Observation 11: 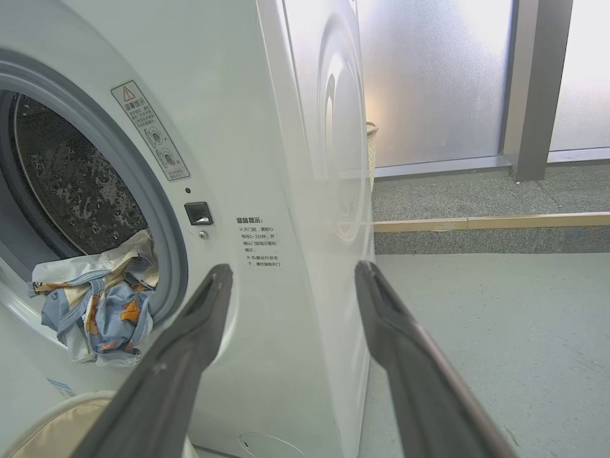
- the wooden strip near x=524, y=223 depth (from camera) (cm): 85
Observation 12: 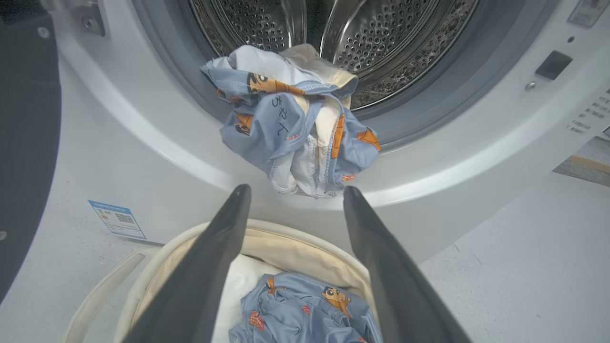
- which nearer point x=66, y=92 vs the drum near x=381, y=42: point x=66, y=92
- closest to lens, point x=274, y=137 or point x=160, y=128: point x=274, y=137
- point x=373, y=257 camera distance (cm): 7
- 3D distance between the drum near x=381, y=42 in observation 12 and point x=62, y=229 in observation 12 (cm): 76
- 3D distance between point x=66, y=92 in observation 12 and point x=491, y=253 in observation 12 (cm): 96
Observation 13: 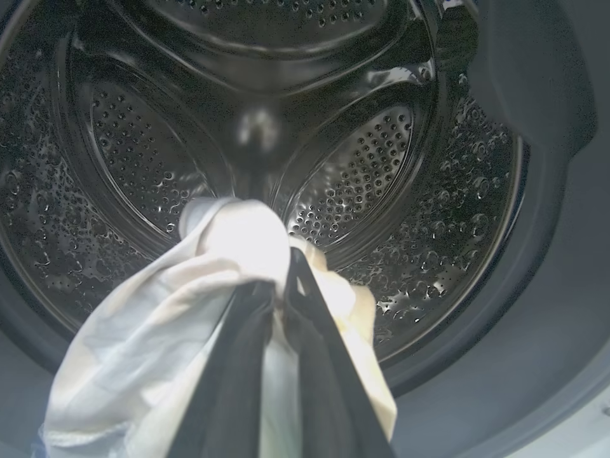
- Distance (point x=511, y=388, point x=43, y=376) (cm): 28
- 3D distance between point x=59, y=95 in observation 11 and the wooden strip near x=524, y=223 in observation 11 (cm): 100
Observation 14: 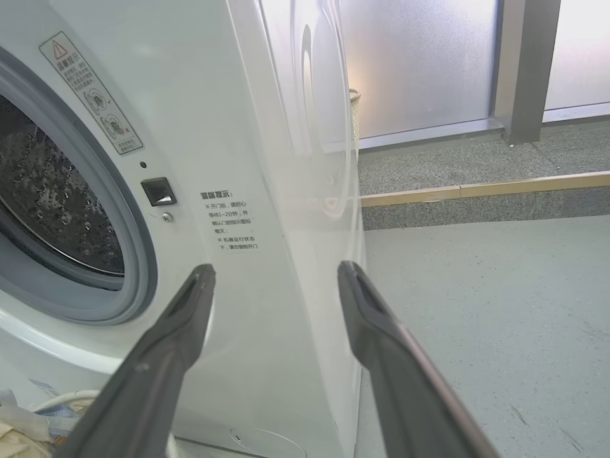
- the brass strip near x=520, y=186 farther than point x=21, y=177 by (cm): 40
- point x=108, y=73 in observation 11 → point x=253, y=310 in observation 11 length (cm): 23
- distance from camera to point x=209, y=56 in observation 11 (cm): 19
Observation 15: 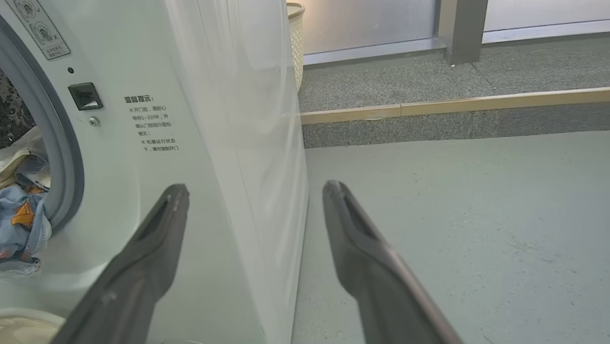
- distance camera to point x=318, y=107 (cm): 97
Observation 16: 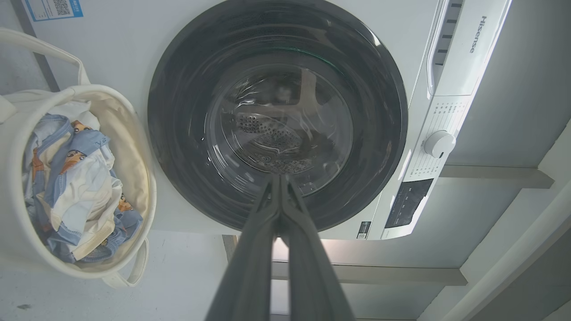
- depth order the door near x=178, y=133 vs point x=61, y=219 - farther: door near x=178, y=133
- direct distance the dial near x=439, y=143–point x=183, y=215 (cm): 64
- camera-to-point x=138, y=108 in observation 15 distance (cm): 23
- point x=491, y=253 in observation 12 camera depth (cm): 67
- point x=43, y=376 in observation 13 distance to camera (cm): 19
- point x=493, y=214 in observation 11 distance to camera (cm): 88
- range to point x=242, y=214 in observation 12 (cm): 9
